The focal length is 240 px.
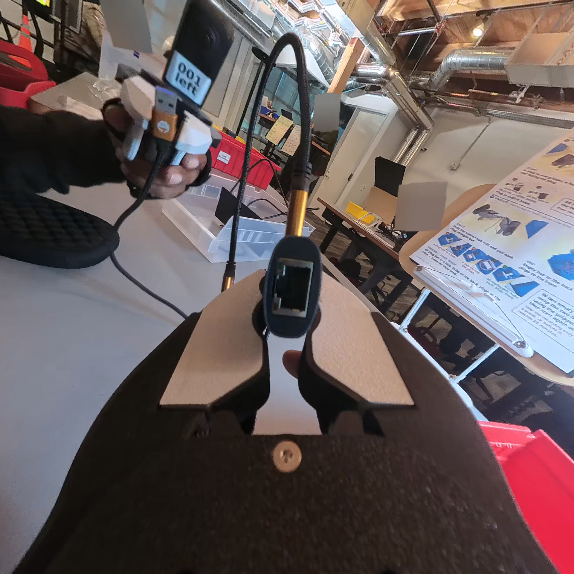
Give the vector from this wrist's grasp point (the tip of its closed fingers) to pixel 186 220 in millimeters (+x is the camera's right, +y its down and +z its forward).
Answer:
(-184, -113, 298)

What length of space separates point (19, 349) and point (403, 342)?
28.0cm

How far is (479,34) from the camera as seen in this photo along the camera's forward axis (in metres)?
3.13

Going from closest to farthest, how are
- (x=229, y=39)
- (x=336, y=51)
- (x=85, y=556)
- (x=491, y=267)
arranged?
(x=85, y=556) < (x=229, y=39) < (x=491, y=267) < (x=336, y=51)

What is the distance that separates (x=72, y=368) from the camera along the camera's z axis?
200 millimetres

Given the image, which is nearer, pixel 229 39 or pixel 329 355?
pixel 329 355

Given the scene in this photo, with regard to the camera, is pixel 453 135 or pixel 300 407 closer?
pixel 300 407

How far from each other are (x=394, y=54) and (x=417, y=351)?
208.77 inches

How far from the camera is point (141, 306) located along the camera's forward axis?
0.29 meters

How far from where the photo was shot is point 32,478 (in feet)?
0.47

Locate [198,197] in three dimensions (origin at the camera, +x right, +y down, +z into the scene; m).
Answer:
(-0.202, -0.205, 0.550)

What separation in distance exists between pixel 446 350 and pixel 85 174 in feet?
8.41

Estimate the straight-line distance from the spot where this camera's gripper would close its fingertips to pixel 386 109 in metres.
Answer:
6.04

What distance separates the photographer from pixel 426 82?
3673mm

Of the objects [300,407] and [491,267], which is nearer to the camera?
[300,407]

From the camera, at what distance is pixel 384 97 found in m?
4.80

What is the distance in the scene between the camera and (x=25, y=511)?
0.440ft

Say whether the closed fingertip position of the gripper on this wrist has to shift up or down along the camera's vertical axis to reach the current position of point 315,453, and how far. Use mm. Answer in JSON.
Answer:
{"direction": "down", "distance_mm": 43}

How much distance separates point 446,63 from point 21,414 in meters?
4.68

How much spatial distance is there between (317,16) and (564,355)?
6.22 m

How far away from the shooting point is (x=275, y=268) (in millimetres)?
75

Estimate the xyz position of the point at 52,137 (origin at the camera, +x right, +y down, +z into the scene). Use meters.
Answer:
(-0.261, -0.167, 0.269)

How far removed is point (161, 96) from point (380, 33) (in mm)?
5372

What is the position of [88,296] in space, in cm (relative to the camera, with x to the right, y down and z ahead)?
(-21.6, 1.0, 26.2)

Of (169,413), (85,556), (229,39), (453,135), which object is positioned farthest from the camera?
(453,135)

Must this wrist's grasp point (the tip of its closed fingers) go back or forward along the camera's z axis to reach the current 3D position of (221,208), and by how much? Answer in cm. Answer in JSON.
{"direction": "forward", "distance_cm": 44.7}

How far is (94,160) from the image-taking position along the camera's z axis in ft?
0.94
